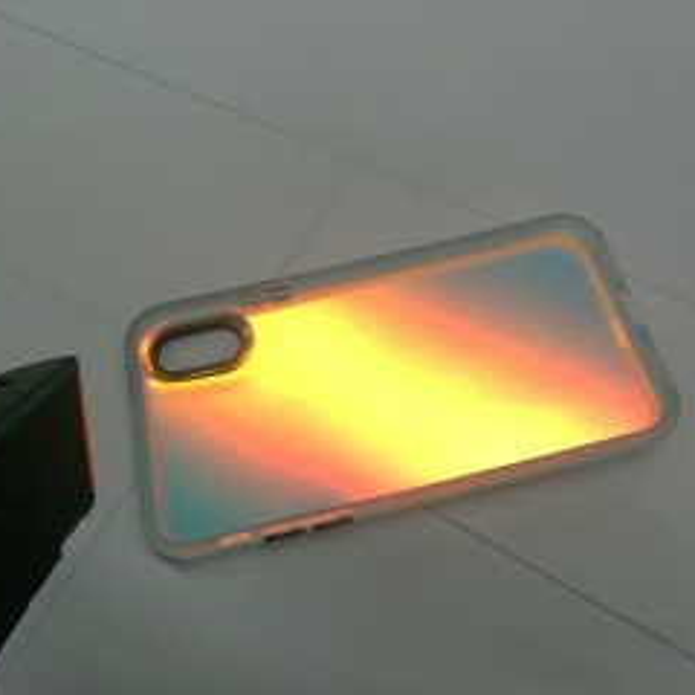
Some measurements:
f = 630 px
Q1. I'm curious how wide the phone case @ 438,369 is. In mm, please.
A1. 77 millimeters

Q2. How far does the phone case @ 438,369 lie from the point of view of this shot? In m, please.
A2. 0.188 meters

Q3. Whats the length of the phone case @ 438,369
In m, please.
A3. 0.156 meters

